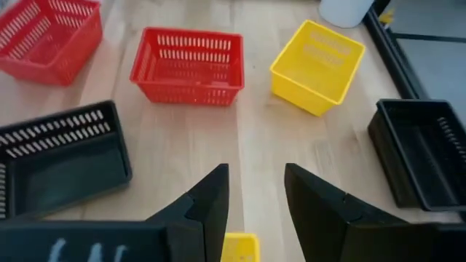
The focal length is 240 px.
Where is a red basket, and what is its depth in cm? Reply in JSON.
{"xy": [188, 70], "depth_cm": 38.9}
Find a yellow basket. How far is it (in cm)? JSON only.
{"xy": [316, 64], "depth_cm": 43.2}
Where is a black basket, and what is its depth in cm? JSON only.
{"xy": [416, 130], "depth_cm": 36.5}
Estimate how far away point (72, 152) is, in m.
0.30
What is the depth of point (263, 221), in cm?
28.5
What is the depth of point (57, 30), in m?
0.41
